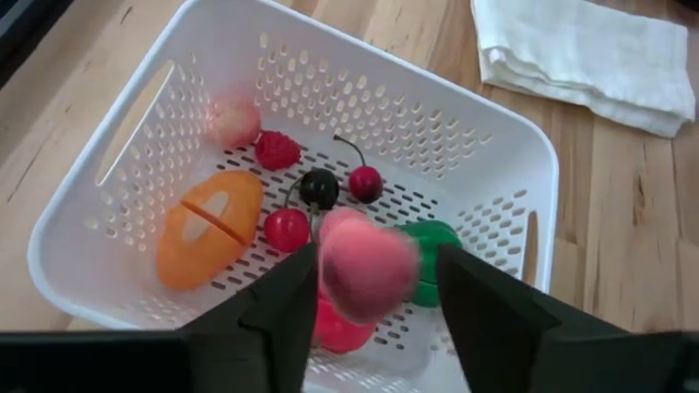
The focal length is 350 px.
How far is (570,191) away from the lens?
28.7cm

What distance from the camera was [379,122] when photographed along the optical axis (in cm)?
21.4

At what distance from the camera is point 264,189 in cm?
21.8

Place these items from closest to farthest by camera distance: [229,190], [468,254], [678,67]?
[468,254], [229,190], [678,67]

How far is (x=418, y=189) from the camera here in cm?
24.8

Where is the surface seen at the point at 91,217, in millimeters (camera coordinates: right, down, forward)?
(-99, 7, 133)

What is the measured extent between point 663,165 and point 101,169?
429mm

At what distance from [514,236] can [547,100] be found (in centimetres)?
18.7

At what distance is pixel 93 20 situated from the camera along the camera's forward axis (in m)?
0.23

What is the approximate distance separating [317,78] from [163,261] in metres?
0.12

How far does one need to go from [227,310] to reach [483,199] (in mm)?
188

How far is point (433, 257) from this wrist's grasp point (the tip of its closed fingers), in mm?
90

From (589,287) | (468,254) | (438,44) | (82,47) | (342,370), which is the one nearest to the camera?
(468,254)

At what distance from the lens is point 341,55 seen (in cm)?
17.6

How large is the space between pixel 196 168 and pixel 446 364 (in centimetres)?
18.3

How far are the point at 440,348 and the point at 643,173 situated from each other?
26.3 centimetres

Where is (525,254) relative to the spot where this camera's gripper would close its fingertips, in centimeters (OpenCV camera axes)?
(7.6, 0.8, 6.5)

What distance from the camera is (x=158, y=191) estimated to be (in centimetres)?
17.9

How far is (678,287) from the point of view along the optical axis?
0.939 ft

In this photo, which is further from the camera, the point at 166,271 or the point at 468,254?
the point at 166,271

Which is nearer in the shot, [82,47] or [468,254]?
[468,254]

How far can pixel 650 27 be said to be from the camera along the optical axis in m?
0.35

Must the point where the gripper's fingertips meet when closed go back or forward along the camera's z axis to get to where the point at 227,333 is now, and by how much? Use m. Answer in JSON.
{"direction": "back", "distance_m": 0.055}

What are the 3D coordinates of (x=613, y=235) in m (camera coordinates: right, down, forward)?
(0.213, 0.029, 0.285)

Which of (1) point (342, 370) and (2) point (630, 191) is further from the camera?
(2) point (630, 191)

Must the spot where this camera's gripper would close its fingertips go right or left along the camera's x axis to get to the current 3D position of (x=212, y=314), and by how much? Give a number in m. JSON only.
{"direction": "left", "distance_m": 0.035}

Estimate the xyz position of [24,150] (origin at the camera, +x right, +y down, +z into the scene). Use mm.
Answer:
(-184, -28, 197)
